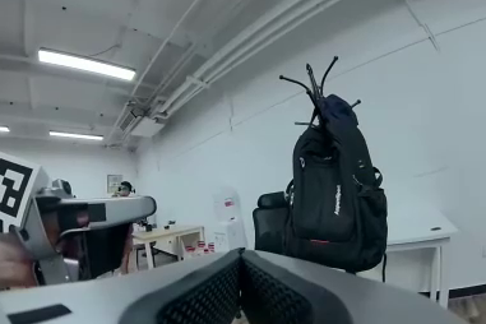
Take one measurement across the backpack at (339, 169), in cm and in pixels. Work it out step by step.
Real size: about 30.1 cm
Endpoints: (293, 167), (379, 171)
Size in pixels = sqrt((379 - 293)^2 + (171 - 167)^2) = 86 px
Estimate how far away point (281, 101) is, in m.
2.156
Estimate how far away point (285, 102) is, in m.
2.126
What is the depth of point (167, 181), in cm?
395.0
